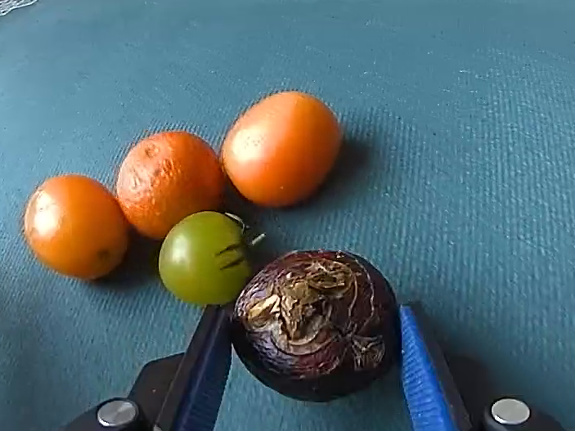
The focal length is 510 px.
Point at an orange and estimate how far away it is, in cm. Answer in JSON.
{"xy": [279, 148], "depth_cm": 15.9}
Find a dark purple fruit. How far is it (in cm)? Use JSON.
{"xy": [316, 333], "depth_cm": 10.7}
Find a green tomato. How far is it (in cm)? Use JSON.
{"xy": [202, 255], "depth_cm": 14.5}
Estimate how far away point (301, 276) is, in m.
0.12
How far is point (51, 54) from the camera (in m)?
0.30
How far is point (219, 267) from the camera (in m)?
0.14
